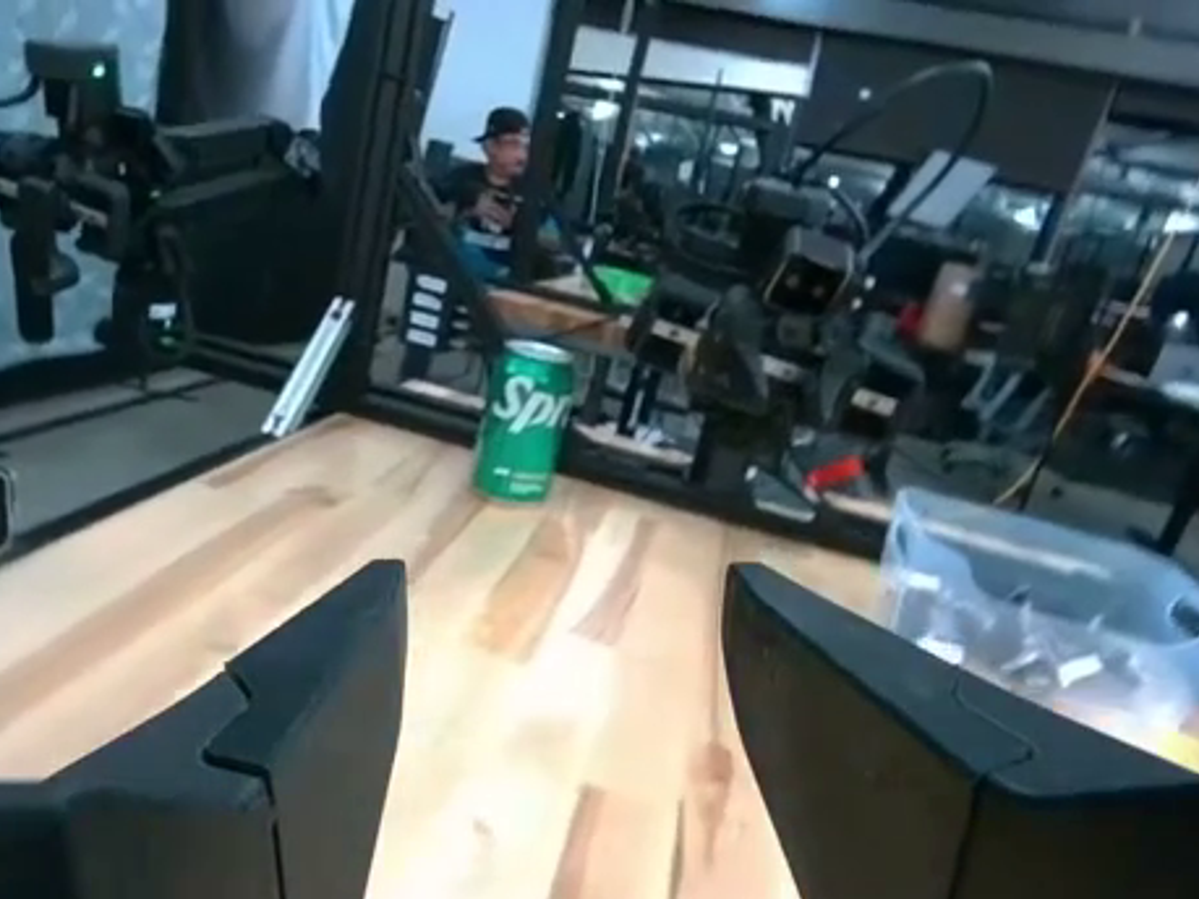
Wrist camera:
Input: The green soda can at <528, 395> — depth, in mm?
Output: about 634 mm
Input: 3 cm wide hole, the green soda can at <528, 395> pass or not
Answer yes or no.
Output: no
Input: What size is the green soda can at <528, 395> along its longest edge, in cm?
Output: about 12.4 cm
